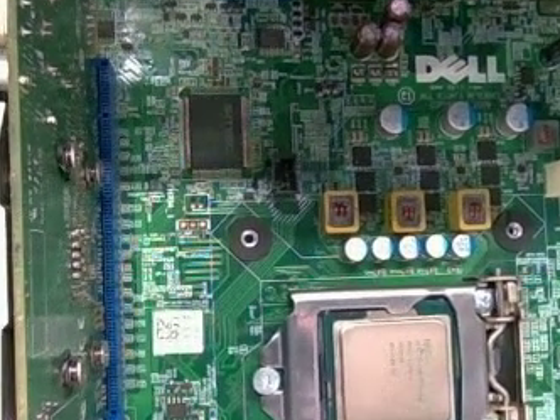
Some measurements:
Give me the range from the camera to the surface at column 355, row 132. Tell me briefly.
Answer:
186 millimetres or so.
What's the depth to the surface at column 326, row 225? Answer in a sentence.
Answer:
That's 175 millimetres.
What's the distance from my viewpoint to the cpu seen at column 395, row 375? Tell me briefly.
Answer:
175 millimetres or so.
